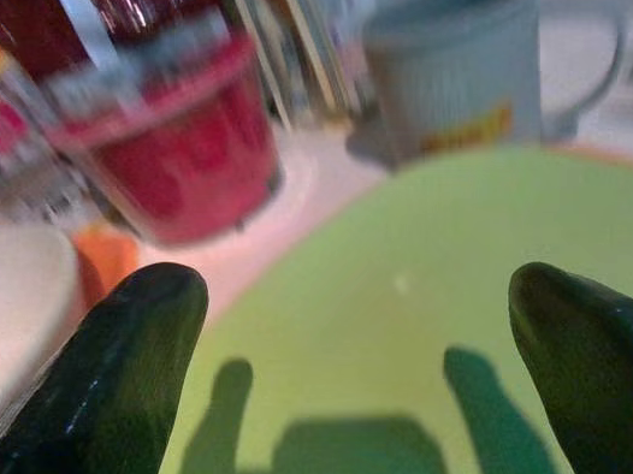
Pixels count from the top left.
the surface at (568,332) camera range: 8.0 cm
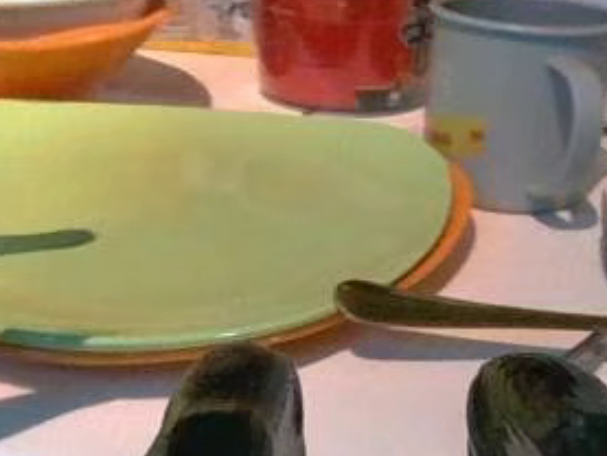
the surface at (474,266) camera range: 32.8 cm
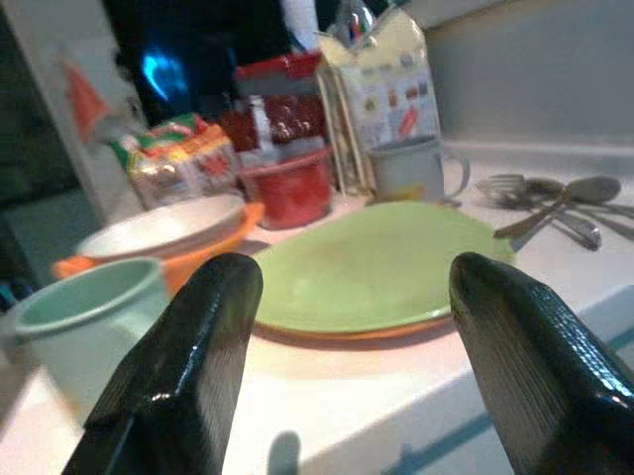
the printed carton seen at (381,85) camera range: 54.7 cm
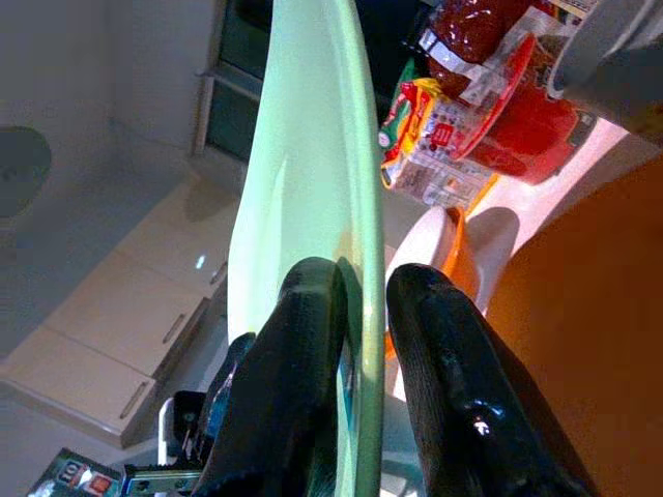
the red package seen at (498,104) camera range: 36.5 cm
